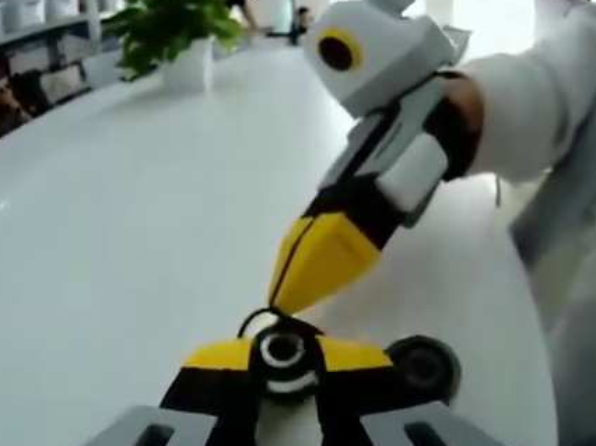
Q1. Which of the point at (255, 327) and the point at (421, 360) is at the front, depth-wise?
A1. the point at (421, 360)

Q2. Which of the point at (111, 46) and the point at (434, 58) is at the front, depth-wise?
A2. the point at (434, 58)

Q3. Is the point at (312, 406) out past 2.1 inches from the camera?
A3. yes

